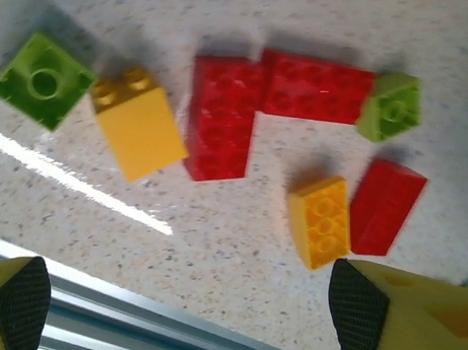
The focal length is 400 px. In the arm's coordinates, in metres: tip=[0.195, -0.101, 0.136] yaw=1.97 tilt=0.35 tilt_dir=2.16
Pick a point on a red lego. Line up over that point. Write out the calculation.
Red lego: at (390, 189)
Where the gripper would land: (118, 133)
Offset right in the image: about 0.173 m
Offset up in the image: about -0.066 m
Image right, in the arm's axes = (cos(yaw), sin(yaw)) = (cos(1.97), sin(1.97)) = (-0.389, 0.921)
Image up, in the arm's axes = (-sin(yaw), cos(yaw)) = (-0.921, -0.389)
Move = offset right * image right + offset up * image up = 0.173 * (-0.389, 0.921) + (-0.066) * (-0.921, -0.389) = (-0.007, 0.185) m
Target = tip + move = (0.195, -0.101) + (-0.007, 0.185) = (0.188, 0.084) m
Distance to move = sqrt((-0.007)^2 + 0.185^2) = 0.185 m
Already lined up (within 0.02 m)? 0.185 >= 0.02, so no
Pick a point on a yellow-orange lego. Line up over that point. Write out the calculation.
Yellow-orange lego: at (135, 116)
Where the gripper would land: (118, 133)
Offset right in the image: about 0.008 m
Offset up in the image: about 0.006 m
Image right, in the arm's axes = (cos(yaw), sin(yaw)) = (cos(1.97), sin(1.97)) = (-0.389, 0.921)
Image up, in the arm's axes = (-sin(yaw), cos(yaw)) = (-0.921, -0.389)
Move = offset right * image right + offset up * image up = 0.008 * (-0.389, 0.921) + 0.006 * (-0.921, -0.389) = (-0.009, 0.005) m
Target = tip + move = (0.195, -0.101) + (-0.009, 0.005) = (0.186, -0.096) m
Distance to move = sqrt((-0.009)^2 + 0.005^2) = 0.010 m
Already lined up (within 0.02 m)? 0.010 < 0.02, so yes
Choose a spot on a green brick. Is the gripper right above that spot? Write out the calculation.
Green brick: at (45, 82)
Where the gripper would land: (118, 133)
Offset right in the image: about -0.027 m
Offset up in the image: about 0.022 m
Image right, in the arm's axes = (cos(yaw), sin(yaw)) = (cos(1.97), sin(1.97)) = (-0.389, 0.921)
Image up, in the arm's axes = (-sin(yaw), cos(yaw)) = (-0.921, -0.389)
Move = offset right * image right + offset up * image up = -0.027 * (-0.389, 0.921) + 0.022 * (-0.921, -0.389) = (-0.010, -0.033) m
Target = tip + move = (0.195, -0.101) + (-0.010, -0.033) = (0.185, -0.134) m
Distance to move = sqrt((-0.010)^2 + (-0.033)^2) = 0.034 m
Lined up (within 0.02 m)? 0.034 >= 0.02, so no
